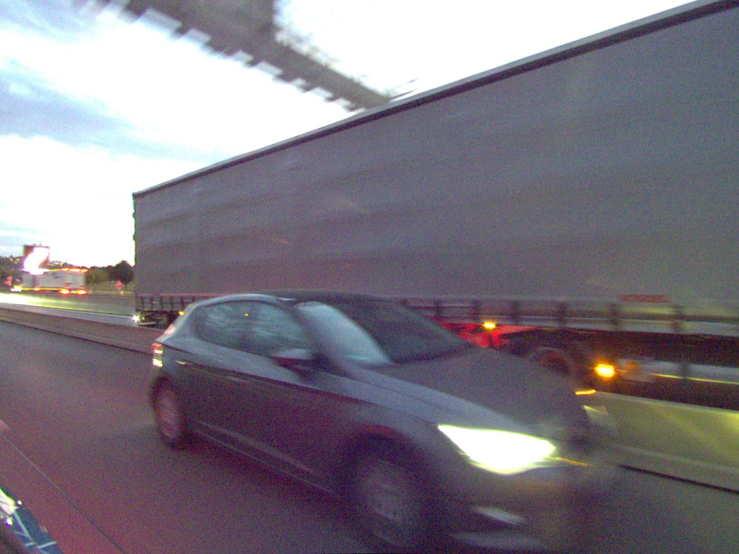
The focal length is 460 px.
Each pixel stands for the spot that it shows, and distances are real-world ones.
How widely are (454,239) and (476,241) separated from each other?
31 cm

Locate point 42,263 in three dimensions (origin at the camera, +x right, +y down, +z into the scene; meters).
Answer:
(-28.39, -1.10, 40.36)

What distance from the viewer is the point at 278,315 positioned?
17.7 ft

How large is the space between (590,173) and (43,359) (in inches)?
413

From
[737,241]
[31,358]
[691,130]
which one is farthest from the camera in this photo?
[31,358]

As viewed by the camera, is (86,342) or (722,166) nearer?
(722,166)

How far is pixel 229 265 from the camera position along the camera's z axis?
936 centimetres

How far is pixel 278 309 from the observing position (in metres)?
5.49

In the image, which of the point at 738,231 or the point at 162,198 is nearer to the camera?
the point at 738,231

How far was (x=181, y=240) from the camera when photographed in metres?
10.7

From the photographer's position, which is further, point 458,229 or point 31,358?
point 31,358

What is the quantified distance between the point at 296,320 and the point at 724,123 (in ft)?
15.2

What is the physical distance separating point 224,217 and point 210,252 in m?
0.88

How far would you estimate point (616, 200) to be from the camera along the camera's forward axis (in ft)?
15.1

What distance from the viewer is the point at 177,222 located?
1082 cm

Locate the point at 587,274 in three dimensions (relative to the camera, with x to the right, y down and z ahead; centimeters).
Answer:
(229, -2, 481)

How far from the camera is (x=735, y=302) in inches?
159

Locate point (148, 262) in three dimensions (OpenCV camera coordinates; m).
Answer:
(-5.65, -0.35, 11.88)

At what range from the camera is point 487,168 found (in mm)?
5626

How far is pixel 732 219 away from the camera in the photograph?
4035 mm

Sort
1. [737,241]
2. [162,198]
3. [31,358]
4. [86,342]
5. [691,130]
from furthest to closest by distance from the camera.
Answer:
[86,342] → [162,198] → [31,358] → [691,130] → [737,241]

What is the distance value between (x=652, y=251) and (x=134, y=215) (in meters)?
12.2

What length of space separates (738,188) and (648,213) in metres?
0.71
